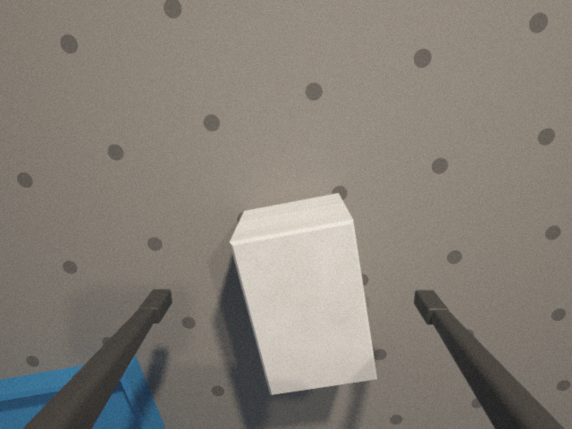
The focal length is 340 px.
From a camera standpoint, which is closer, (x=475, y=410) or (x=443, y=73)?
(x=443, y=73)

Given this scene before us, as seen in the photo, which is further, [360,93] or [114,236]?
[114,236]

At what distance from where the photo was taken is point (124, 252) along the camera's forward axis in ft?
0.637

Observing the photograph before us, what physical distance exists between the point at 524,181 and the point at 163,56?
0.193 meters

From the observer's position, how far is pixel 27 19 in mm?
160

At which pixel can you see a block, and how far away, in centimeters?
[305, 293], 14.6 centimeters

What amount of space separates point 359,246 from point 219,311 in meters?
0.091

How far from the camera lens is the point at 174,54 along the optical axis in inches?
6.44

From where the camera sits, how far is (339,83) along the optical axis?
166mm

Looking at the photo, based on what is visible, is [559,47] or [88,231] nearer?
[559,47]

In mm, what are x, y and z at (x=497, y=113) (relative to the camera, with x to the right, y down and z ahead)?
(104, -50, 169)

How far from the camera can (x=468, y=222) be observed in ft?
0.609

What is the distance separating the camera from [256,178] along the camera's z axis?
18.0 centimetres

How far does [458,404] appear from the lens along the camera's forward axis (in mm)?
222

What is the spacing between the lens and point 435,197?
18.2cm

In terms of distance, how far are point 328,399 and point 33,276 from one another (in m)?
0.195

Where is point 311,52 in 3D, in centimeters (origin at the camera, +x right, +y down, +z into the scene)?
(1.2, -7.7, 16.2)

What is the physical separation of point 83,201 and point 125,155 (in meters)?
0.036
